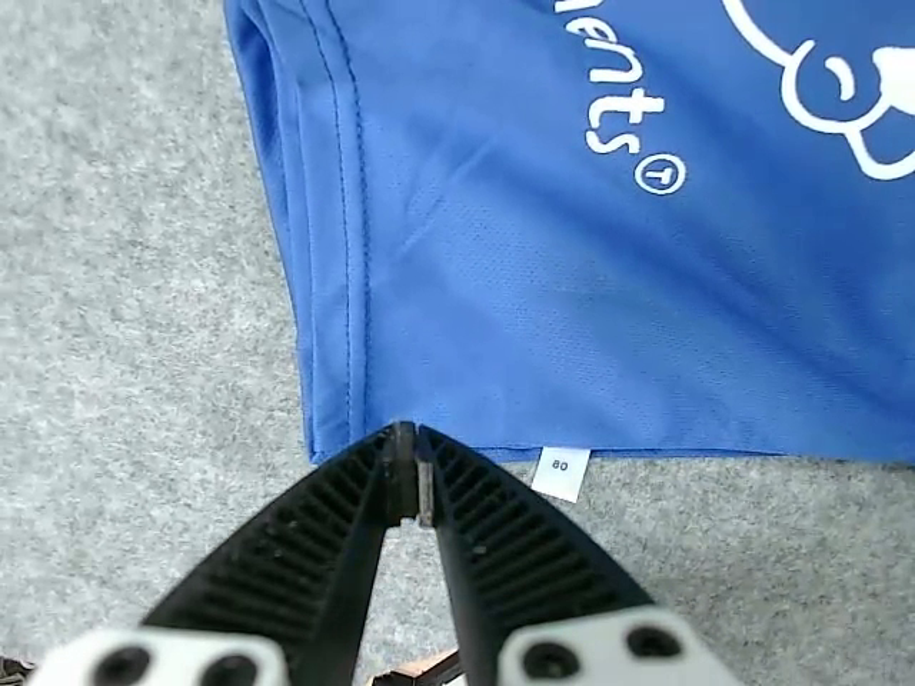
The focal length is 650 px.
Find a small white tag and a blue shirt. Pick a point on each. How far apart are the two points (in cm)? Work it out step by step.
Small white tag: pixel (561, 473), depth ≈ 20.8 cm
Blue shirt: pixel (572, 257), depth ≈ 18.9 cm
Gap in the image plane ≈ 6.7 cm
Depth gap = 20.8 - 18.9 = 1.9 cm
Distance = √(gap in the image plane² + depth gap²) = √(6.7² + 1.9²) = 7.0 cm
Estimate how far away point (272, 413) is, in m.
0.209
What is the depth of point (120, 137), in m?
0.187
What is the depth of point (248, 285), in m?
0.197
